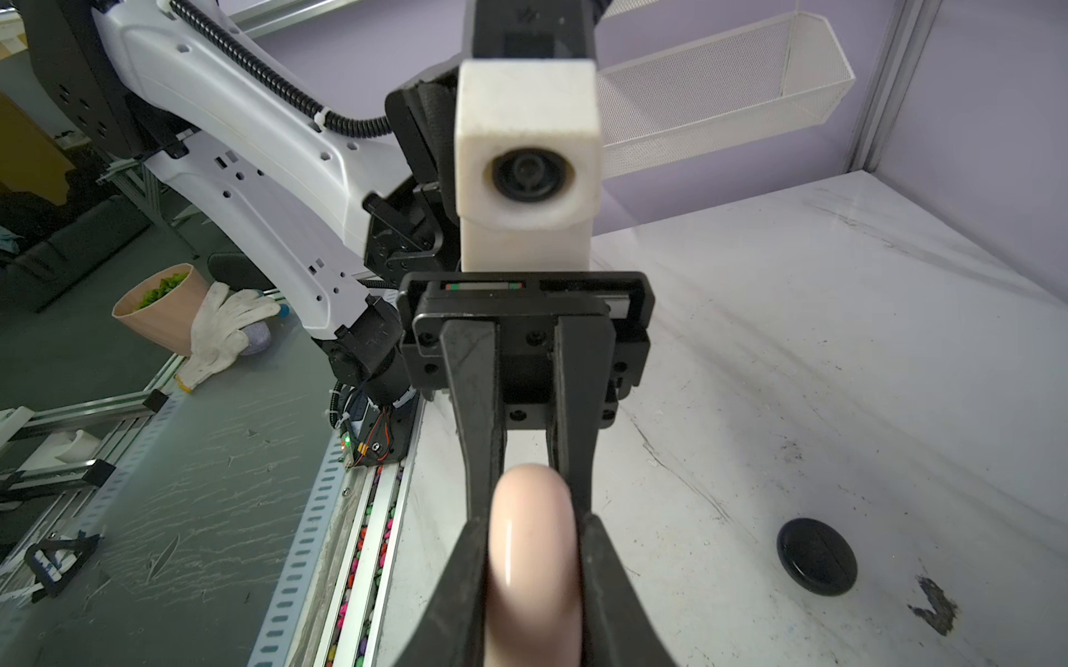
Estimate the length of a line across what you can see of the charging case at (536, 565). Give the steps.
Real span ~ 1.9 cm
Edge pixels: (487, 564), (579, 566)
Span in pixels = sqrt((579 - 487)**2 + (566 - 564)**2) = 92 px
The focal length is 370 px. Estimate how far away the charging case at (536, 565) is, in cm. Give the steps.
Depth = focal length * real span / span in pixels = 370 * 1.9 / 92 = 7.6 cm
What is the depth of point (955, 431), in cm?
33.0
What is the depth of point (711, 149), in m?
0.483
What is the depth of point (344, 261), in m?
0.392
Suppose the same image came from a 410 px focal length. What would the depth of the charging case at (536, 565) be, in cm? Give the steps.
Depth = focal length * real span / span in pixels = 410 * 1.9 / 92 = 8.5 cm
